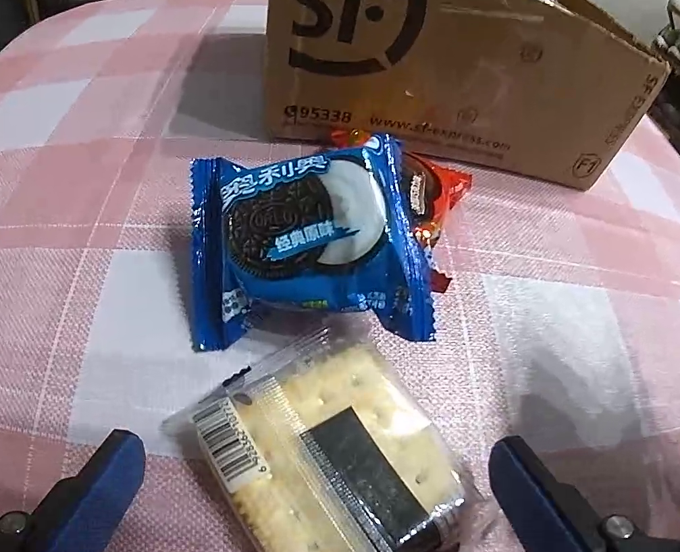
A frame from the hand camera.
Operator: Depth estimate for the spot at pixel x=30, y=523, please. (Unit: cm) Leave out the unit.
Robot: 5.5
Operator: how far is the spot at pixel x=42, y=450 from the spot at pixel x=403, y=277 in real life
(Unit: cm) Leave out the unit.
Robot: 14.9
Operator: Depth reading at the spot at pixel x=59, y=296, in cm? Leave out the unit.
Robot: 15.7
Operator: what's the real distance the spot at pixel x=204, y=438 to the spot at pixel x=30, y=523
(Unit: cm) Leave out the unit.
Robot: 6.8
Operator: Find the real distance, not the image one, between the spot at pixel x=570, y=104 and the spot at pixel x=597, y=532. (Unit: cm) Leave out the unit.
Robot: 23.3
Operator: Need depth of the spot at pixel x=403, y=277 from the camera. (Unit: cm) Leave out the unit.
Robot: 13.7
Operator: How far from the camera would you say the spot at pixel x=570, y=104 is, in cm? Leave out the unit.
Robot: 21.0
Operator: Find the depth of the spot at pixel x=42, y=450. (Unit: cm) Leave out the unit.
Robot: 11.8
